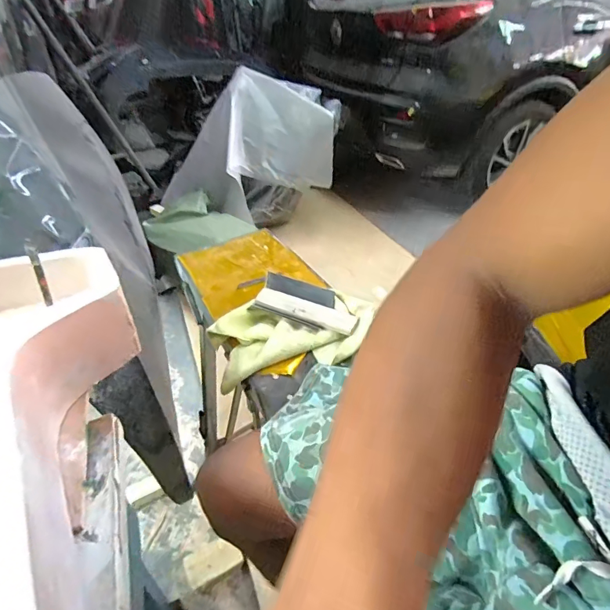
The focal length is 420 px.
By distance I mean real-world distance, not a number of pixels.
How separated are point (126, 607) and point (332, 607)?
0.363 meters

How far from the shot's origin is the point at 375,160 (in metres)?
2.500

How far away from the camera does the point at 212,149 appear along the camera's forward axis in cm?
227.7

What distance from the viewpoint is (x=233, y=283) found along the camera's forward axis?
2.978 feet

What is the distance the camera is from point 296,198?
94.06 inches

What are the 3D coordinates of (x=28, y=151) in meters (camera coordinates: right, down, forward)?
(-0.627, -0.349, 0.952)

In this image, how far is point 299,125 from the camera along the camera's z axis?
2.147 meters

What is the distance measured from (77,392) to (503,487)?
53.8 cm

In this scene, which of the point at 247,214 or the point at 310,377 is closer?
the point at 310,377

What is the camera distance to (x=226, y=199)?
94.16 inches

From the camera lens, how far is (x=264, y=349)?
0.693 meters

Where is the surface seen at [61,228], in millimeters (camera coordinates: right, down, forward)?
(-562, -177, 969)

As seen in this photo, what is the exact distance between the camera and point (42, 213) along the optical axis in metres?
0.961

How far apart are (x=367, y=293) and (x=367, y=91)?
1.159 metres

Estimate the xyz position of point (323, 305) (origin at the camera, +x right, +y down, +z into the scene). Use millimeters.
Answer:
(34, 2, 764)

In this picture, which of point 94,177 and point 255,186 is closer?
point 94,177

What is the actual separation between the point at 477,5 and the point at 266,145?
3.916 ft

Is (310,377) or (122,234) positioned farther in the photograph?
(122,234)

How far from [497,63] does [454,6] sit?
1.758ft

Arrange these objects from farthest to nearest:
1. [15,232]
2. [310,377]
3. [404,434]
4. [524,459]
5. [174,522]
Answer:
[174,522] > [15,232] > [310,377] > [524,459] > [404,434]

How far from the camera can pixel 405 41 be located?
82.37 inches

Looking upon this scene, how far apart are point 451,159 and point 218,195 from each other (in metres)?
1.341

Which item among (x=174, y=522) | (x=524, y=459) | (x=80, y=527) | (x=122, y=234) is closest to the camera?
(x=524, y=459)
